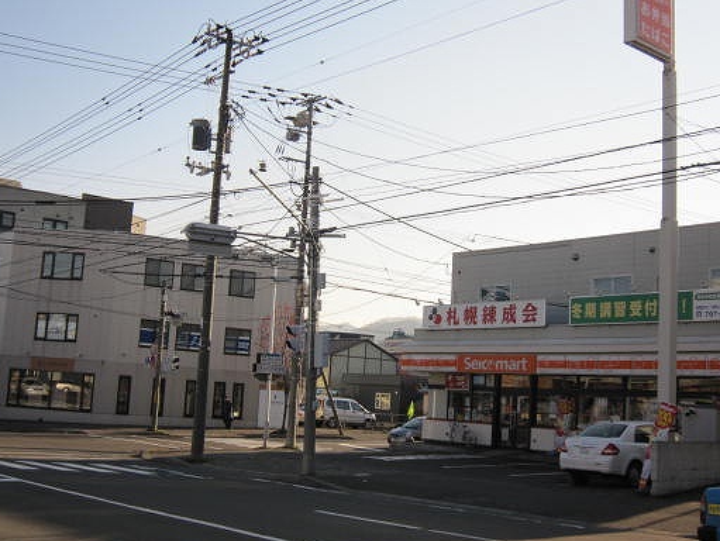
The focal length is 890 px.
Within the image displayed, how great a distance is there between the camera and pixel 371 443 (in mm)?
39891

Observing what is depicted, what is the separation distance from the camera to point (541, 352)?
31922 mm

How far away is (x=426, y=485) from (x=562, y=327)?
11343 mm

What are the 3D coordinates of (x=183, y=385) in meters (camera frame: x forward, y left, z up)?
(50.29, 9.83, -6.41)

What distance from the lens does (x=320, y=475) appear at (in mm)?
24045

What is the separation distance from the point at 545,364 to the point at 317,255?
1113 centimetres

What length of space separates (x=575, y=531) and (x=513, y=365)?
57.7ft

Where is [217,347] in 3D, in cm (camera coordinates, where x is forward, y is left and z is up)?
(5147, 815, -439)

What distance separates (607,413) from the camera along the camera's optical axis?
100 feet

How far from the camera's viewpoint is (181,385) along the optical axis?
50167 mm

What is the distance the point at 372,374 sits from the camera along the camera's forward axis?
68.4 m

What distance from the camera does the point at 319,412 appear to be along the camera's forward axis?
51707 mm

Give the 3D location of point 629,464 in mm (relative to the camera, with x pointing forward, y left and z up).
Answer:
(21948, -6632, -4774)

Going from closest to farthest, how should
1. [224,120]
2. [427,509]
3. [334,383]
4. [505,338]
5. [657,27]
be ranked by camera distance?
1. [427,509]
2. [657,27]
3. [224,120]
4. [505,338]
5. [334,383]

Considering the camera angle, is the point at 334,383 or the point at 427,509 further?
the point at 334,383

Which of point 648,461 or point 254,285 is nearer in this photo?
point 648,461

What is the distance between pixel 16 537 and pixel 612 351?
22.5 m

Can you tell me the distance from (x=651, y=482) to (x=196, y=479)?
10.5 metres

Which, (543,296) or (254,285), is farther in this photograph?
(254,285)

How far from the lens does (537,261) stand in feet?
120

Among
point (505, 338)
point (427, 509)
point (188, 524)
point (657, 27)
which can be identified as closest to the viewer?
point (188, 524)

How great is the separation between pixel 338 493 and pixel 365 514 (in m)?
4.72

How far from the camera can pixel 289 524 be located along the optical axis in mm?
13379
